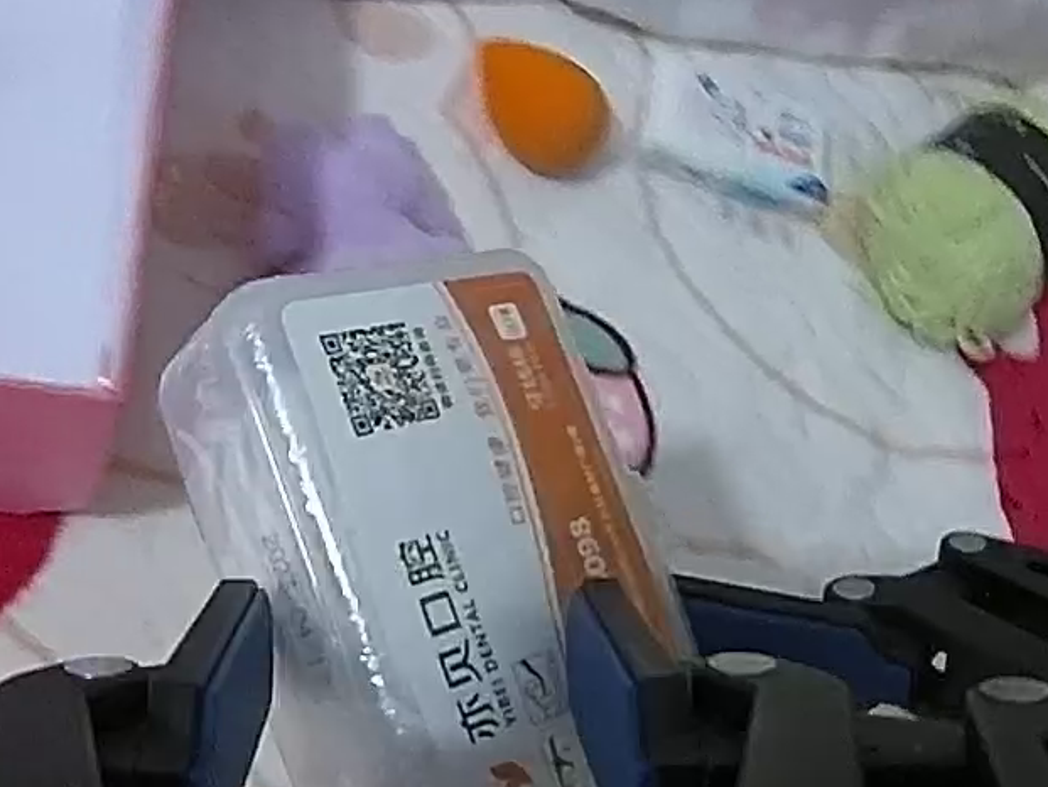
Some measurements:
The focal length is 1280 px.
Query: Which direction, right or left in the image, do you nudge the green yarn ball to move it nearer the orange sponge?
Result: left
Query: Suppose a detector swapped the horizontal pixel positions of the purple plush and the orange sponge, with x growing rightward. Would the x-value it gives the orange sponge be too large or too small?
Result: too small
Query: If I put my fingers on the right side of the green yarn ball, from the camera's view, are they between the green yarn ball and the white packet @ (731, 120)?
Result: no
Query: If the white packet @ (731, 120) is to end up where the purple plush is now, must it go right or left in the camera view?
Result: left
